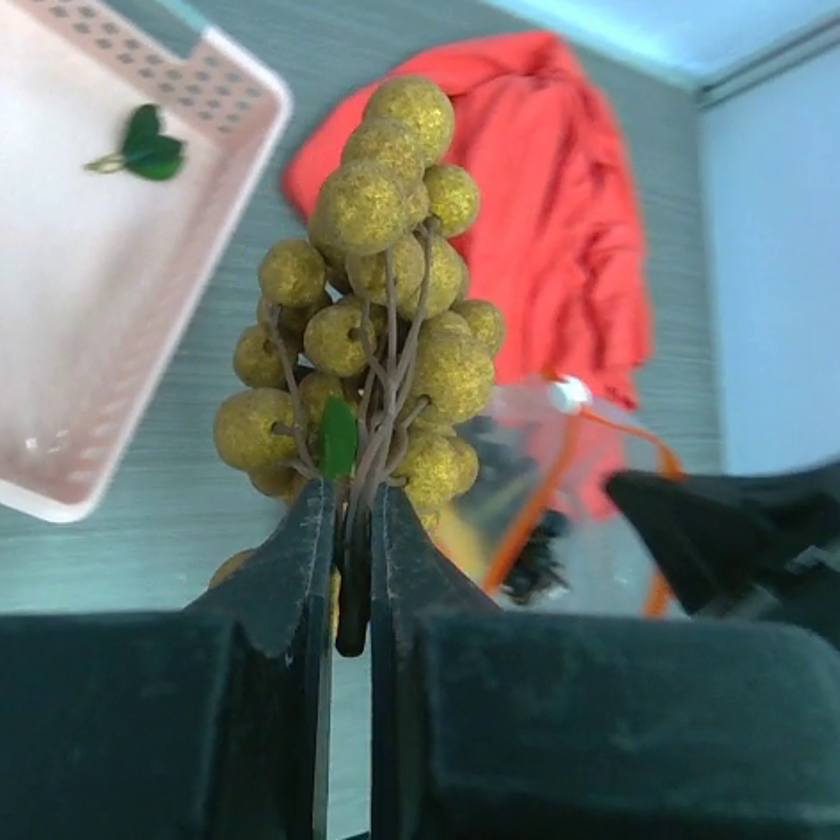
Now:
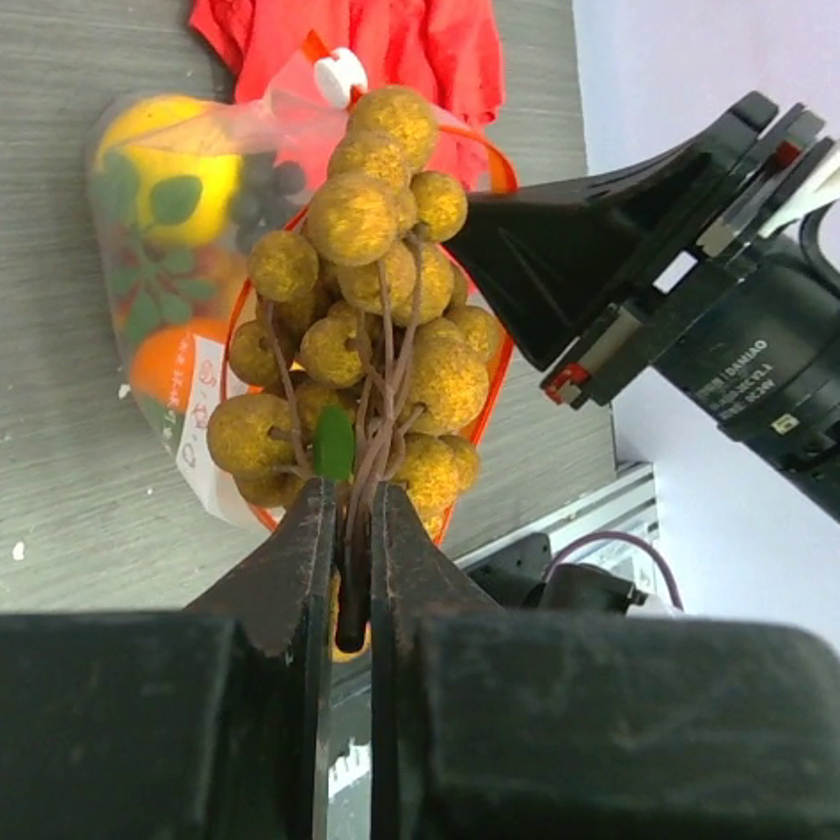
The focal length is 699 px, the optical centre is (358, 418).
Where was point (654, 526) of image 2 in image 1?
hidden
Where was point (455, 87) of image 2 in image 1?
[612, 345]
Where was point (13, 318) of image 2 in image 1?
[255, 506]
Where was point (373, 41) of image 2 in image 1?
[546, 307]
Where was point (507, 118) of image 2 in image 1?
[651, 364]
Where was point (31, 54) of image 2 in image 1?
hidden
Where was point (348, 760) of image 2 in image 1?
out of view
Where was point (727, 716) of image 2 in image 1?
on the gripper
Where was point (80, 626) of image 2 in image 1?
on the gripper
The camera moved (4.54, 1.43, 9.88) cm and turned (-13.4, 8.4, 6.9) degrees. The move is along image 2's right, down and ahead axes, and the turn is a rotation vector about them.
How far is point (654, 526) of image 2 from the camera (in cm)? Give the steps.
Match in image 1: hidden, so can't triangulate
Depth by eye ≈ 80.7 cm
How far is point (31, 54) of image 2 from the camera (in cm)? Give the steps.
Match in image 1: hidden, so can't triangulate
Depth by eye ≈ 37.4 cm
